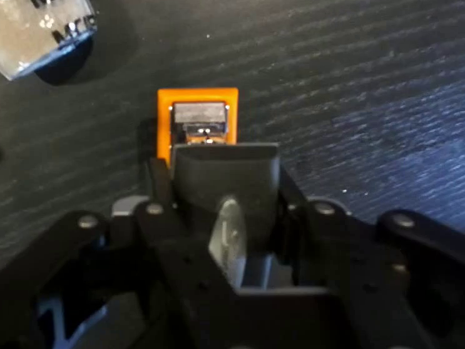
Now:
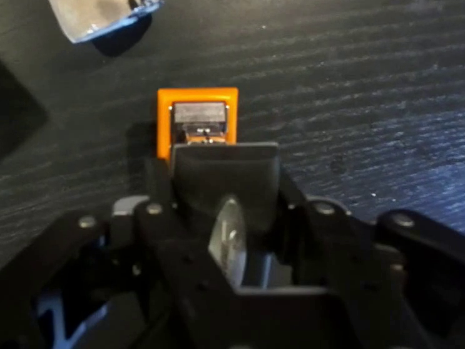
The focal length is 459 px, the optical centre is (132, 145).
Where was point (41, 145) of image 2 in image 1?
[0, 182]
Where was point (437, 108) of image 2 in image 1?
[399, 96]
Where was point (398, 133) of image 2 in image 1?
[362, 126]
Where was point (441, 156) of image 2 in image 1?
[410, 144]
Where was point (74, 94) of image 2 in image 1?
[26, 128]
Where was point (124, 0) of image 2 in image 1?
[48, 34]
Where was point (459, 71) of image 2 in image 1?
[416, 55]
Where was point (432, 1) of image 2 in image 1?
out of view
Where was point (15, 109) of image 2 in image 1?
out of view
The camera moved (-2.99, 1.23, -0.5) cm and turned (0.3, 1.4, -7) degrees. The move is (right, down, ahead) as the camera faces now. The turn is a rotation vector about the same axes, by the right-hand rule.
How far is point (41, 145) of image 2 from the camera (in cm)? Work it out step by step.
Match in image 1: (0, 182)
Lens distortion: small
Without the rotation = (0, 182) rotated by (-0.3, -1.4, 7) degrees = (-16, 168)
Parallax in x = -16 - 41 = -57 px
Pixels from centre = -16 - 132 = -148 px
Depth = (focal length * move right - pixels from centre * move ahead) / parallax = (459 * (-2.99) - (-148) * (-0.5)) / (-57) = (-1372.41 - 74) / (-57) = -1446.41 / (-57) = 25.4 cm
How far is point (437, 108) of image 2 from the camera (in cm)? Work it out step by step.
Match in image 1: (399, 96)
Lens distortion: small
Without the rotation = (399, 96) rotated by (-0.3, -1.4, 7) degrees = (388, 131)
Parallax in x = 388 - 437 = -49 px
Pixels from centre = 388 - 132 = 256 px
Depth = (focal length * move right - pixels from centre * move ahead) / parallax = (459 * (-2.99) - 256 * (-0.5)) / (-49) = (-1372.41 - (-128)) / (-49) = -1244.41 / (-49) = 25.4 cm
